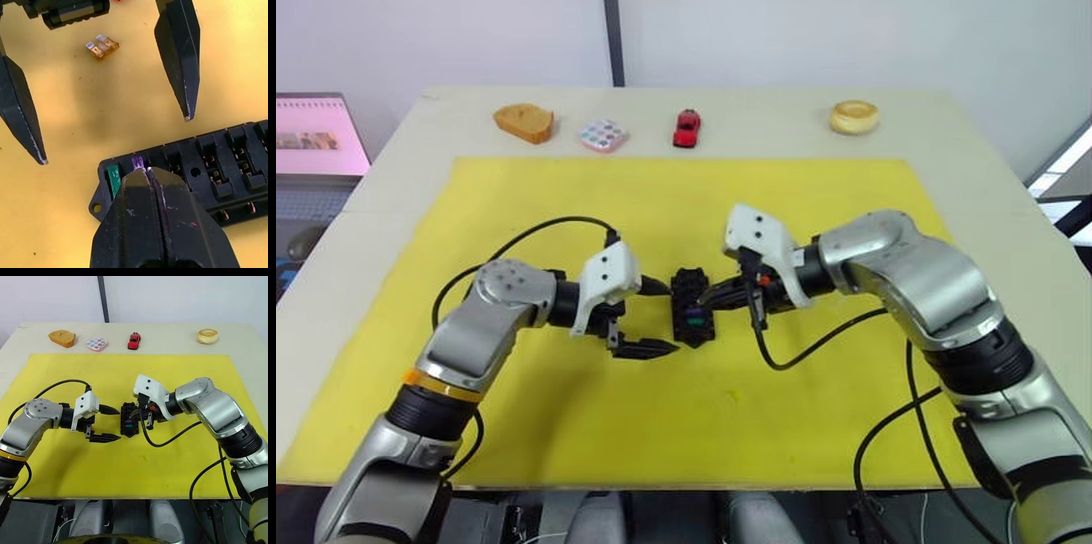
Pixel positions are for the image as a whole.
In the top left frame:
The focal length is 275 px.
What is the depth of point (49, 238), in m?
0.15
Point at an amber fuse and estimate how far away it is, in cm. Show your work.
Location: (103, 48)
Endpoints: (92, 53), (111, 39)
Apparent span = √((111 - 92)² + (53 - 39)²) = 24 px
Real span ≈ 1.7 cm
Depth = focal length · real span / apparent span = 275 · 1.7 / 24 = 19.5 cm
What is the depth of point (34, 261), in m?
0.15
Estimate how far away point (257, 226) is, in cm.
14.0
